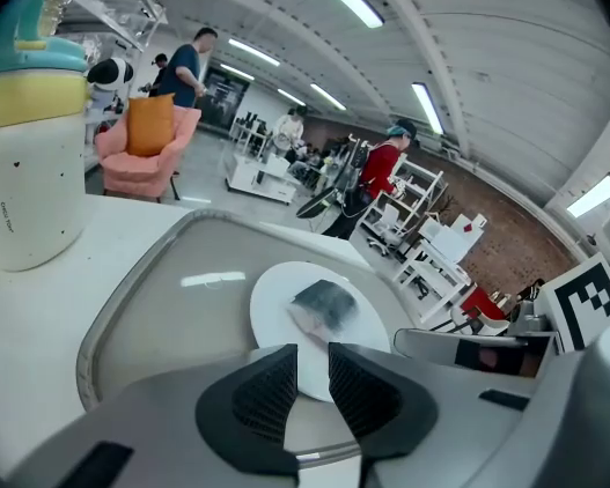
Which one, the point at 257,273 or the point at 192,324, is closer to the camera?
the point at 192,324

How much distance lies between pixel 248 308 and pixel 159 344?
7.5 centimetres

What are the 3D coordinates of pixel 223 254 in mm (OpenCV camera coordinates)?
(-87, 11, 181)

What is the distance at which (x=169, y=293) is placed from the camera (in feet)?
0.383

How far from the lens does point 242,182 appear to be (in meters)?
2.196

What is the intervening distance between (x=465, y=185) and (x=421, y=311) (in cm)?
281.1

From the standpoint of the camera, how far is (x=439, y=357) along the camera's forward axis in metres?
0.101

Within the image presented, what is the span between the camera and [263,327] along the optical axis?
5.04 inches

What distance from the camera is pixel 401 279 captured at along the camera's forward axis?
8.216ft

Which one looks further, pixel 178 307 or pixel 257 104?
pixel 257 104

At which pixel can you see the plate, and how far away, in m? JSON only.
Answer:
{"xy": [274, 305], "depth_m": 0.150}

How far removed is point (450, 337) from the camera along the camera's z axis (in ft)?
0.331

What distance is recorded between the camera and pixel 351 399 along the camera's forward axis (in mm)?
70

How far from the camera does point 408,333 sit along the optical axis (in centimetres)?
13.3

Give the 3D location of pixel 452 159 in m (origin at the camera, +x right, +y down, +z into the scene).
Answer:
(2.999, -1.832, 2.813)

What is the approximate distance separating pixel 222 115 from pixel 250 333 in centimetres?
662.6

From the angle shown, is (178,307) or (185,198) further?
(185,198)

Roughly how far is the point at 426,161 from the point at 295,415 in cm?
470.5
